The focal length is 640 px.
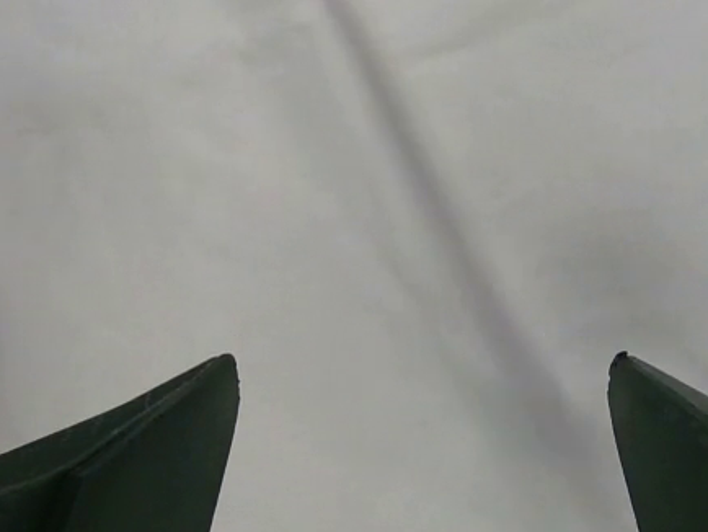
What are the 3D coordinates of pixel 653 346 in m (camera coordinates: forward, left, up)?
(0.222, -0.109, -0.029)

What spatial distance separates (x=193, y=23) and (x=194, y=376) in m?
0.216

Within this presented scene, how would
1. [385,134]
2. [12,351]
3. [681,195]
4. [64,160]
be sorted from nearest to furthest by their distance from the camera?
[681,195], [385,134], [64,160], [12,351]

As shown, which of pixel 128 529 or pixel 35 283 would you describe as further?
pixel 35 283

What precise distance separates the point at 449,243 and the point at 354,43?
9.1 centimetres

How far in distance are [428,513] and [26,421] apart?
8.75 inches

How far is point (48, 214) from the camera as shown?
0.339 m

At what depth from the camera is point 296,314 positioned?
28.2 centimetres

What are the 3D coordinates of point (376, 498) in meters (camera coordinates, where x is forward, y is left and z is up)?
(0.270, -0.010, -0.099)

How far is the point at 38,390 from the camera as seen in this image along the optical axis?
0.348 m

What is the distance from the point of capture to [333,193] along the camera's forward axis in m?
0.273

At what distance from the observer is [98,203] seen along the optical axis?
1.066 feet

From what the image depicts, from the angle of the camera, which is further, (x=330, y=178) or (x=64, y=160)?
(x=64, y=160)

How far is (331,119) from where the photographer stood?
0.891 ft

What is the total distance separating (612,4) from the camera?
0.733ft

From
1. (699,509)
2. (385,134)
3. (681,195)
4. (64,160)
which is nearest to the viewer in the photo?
(699,509)

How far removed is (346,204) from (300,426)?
99mm

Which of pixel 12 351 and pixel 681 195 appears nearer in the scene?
pixel 681 195

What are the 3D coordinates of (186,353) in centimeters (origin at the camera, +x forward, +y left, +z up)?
(30.7, 7.7, -4.1)

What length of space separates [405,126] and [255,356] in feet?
0.396

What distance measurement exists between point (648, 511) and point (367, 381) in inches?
6.37

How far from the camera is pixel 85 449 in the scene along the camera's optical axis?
9.3cm

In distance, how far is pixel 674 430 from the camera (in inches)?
4.05
